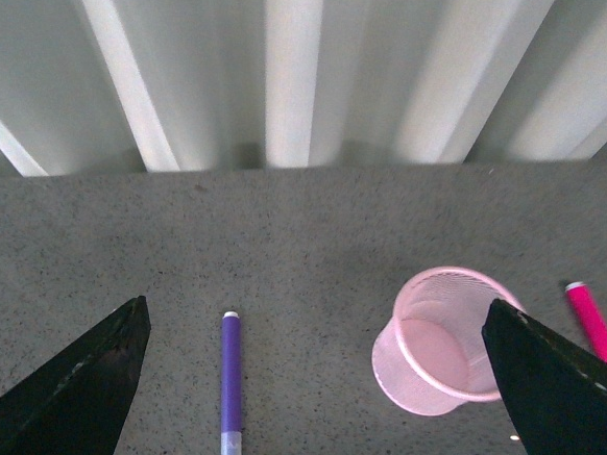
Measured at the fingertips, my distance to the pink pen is 15.3 inches.
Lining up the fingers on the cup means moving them 4.7 inches right and 7.0 inches down.
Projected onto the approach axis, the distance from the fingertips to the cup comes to 7.0 inches.
